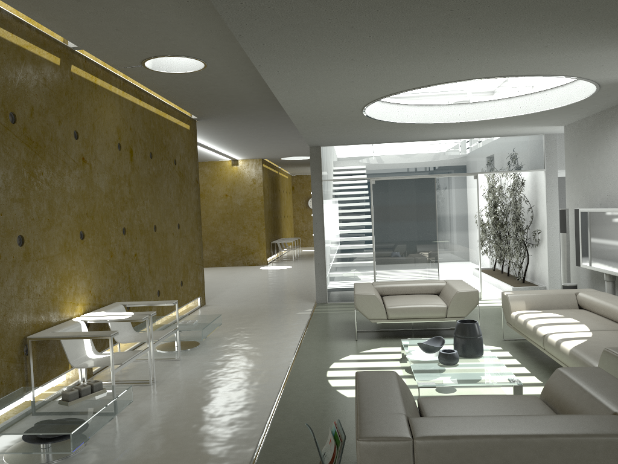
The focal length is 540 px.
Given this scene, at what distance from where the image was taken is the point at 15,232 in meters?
4.33

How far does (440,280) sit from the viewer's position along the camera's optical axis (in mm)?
7235

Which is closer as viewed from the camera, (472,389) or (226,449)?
(226,449)

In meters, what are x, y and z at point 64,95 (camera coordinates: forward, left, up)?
(5.15, 2.36, 1.32)

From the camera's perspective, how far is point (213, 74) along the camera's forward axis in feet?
21.3

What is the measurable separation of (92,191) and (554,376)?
15.3ft

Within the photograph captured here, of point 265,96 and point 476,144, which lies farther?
point 476,144

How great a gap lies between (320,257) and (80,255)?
15.2ft

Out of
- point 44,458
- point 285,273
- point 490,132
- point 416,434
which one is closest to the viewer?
point 416,434

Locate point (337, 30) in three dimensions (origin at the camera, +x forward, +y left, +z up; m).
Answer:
(3.34, -0.18, 1.25)

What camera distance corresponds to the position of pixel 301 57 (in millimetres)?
3873

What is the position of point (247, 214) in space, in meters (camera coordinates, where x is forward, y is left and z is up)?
(16.54, 1.89, 0.53)

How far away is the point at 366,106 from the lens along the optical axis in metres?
5.78

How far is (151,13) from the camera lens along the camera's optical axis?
14.7 ft

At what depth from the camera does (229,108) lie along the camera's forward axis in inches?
338

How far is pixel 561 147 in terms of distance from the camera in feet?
29.1

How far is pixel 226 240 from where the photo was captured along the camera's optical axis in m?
16.6

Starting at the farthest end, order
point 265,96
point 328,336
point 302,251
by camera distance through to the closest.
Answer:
point 302,251 → point 265,96 → point 328,336

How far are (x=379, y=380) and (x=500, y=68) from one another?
2.85 m

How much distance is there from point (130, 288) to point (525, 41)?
5.01m

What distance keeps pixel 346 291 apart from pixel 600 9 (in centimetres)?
657

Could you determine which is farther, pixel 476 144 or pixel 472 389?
pixel 476 144

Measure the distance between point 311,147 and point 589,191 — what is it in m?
4.32
